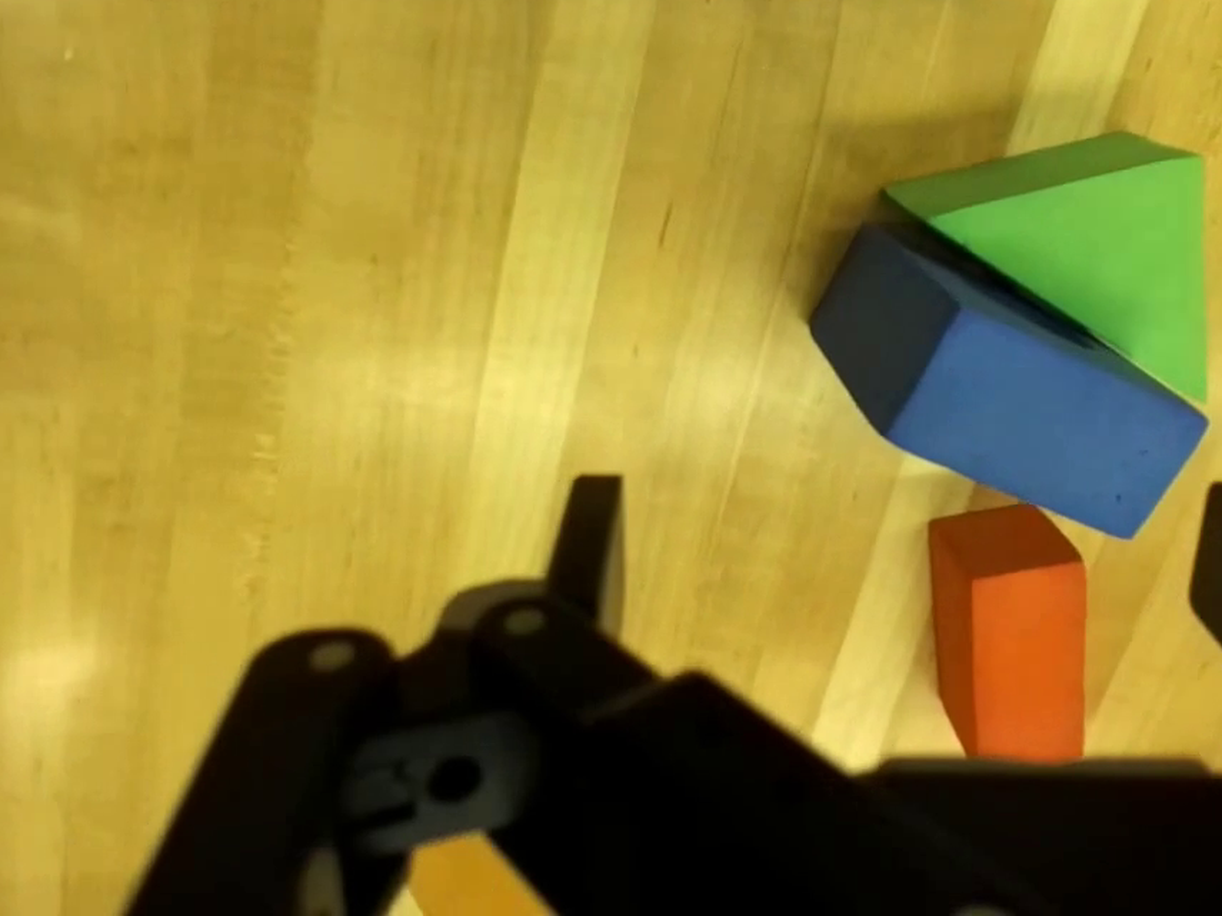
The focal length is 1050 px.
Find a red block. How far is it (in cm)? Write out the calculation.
Location: (1028, 660)
Edges: (933, 638), (1084, 631)
Apparent span = sqrt((1084 - 933)^2 + (638 - 631)^2) = 151 px
True span ≈ 4.8 cm
Depth = focal length * true span / apparent span = 1050 * 4.8 / 151 = 33.4 cm
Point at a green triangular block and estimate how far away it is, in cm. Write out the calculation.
Location: (1106, 246)
Edges: (1044, 301), (1151, 142)
Apparent span = sqrt((1151 - 1044)^2 + (301 - 142)^2) = 192 px
True span ≈ 5.1 cm
Depth = focal length * true span / apparent span = 1050 * 5.1 / 192 = 27.9 cm
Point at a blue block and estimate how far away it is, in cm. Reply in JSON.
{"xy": [1042, 417], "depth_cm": 24.3}
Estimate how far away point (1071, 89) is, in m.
0.293
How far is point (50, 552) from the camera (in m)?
0.296
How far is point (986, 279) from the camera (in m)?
0.280
